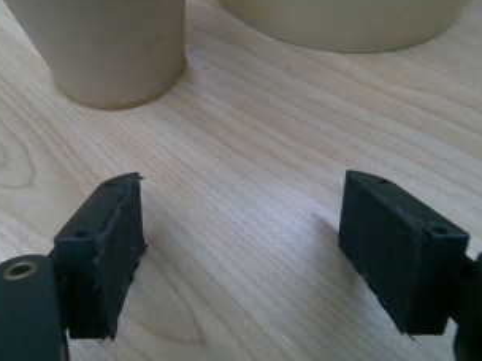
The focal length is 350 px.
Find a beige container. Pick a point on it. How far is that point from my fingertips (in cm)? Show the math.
Where the fingertips would meet: at (239, 190), depth ≈ 11.2 cm
Beige container: at (332, 16), depth ≈ 13.7 cm
Ahead = object depth - fingertip depth = 13.7 - 11.2 = 2.5 cm
Right of the fingertips ≈ 3.9 cm
Down from the fingertips ≈ -6.8 cm
Distance = √(ahead² + right² + down²) = √(2.5² + 3.9² + (-6.8)²) = 8.2 cm
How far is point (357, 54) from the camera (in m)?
0.150
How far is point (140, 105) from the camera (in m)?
0.135
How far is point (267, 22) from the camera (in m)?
0.152
